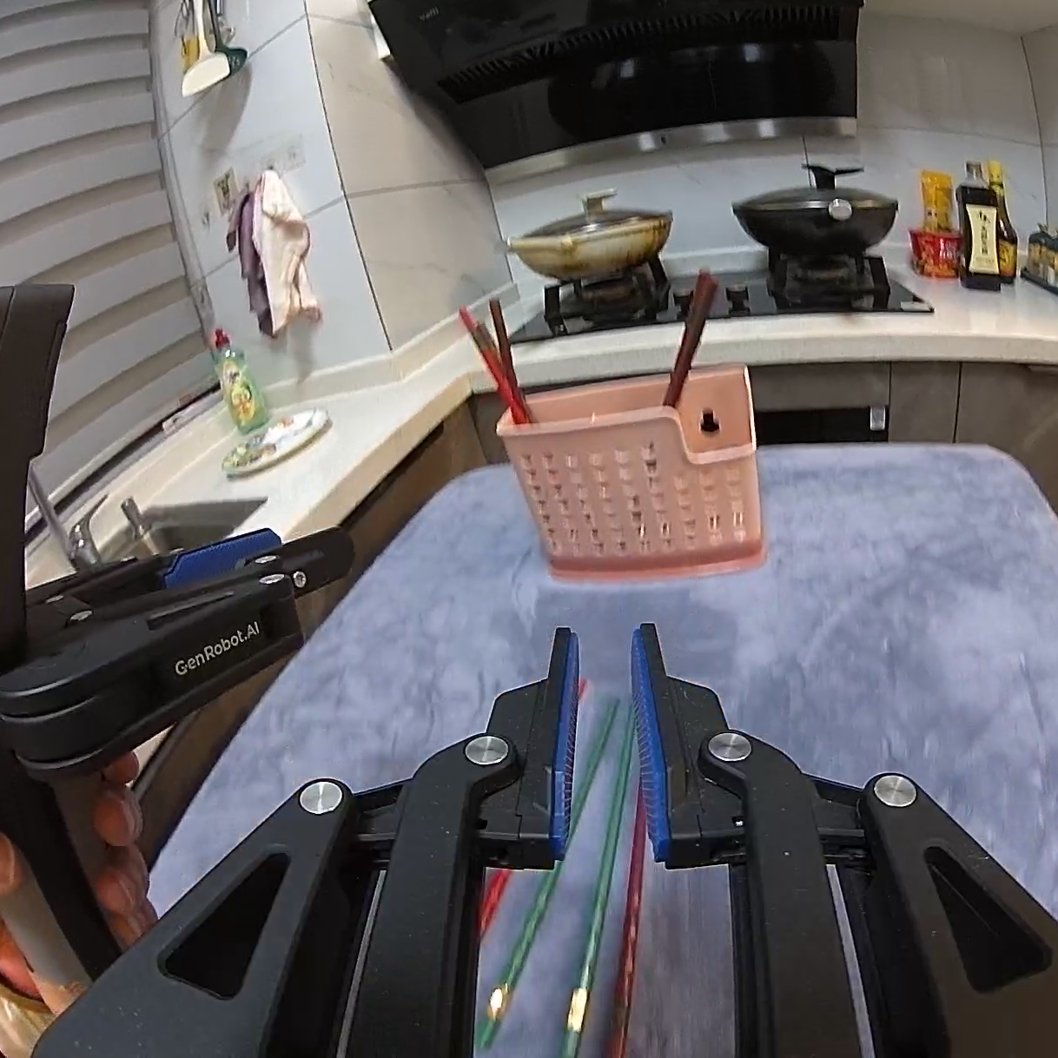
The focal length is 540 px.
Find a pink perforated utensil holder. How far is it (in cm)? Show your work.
Position in the image: (634, 487)
Endpoints: (524, 493), (755, 464)
Span in pixels = sqrt((755 - 524)^2 + (493 - 464)^2) = 233 px
Physical span: about 17.8 cm
Distance = focal length * physical span / span in pixels = 540 * 17.8 / 233 = 41.3 cm
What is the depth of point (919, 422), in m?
0.735
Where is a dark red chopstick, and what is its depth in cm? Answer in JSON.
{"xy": [707, 287], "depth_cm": 30.9}
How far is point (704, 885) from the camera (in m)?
0.224
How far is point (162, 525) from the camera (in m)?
0.676
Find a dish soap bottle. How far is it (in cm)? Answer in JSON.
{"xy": [248, 408], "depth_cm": 89.7}
